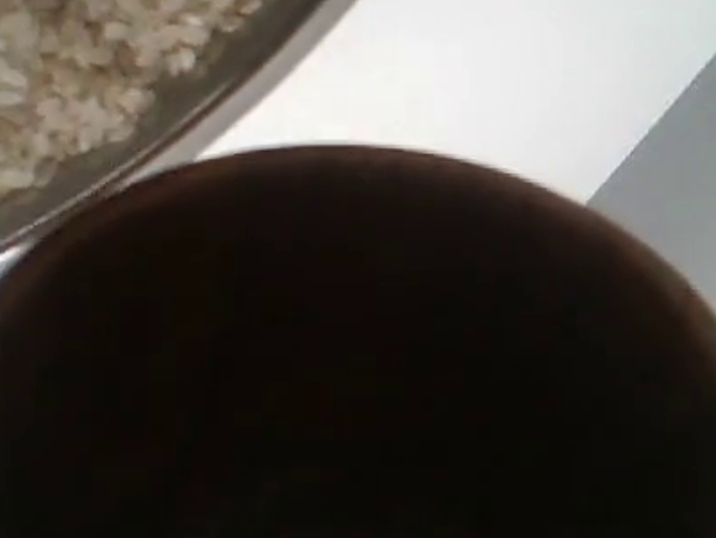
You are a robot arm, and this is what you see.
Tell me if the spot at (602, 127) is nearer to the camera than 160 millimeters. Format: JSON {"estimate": false}
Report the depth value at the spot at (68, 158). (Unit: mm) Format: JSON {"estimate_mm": 131}
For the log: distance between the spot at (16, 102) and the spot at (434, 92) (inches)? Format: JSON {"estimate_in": 6.2}
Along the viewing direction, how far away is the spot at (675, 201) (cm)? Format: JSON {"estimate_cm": 54.5}
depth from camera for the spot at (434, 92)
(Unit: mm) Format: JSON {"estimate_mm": 258}
